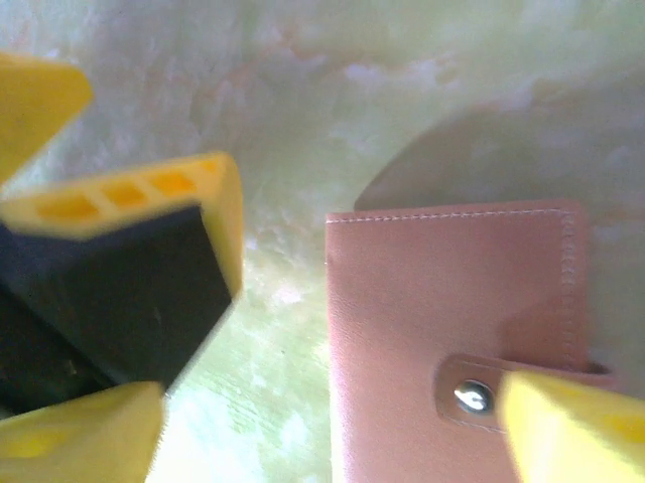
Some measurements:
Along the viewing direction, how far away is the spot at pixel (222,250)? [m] Looks like 0.096m.
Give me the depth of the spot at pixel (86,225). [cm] It's about 7.2cm away.
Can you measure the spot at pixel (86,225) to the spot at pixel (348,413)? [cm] About 10.9cm.
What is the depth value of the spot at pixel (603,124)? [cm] 10.3cm.
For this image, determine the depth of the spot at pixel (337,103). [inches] I'd say 5.7in.
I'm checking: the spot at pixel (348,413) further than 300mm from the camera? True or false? false
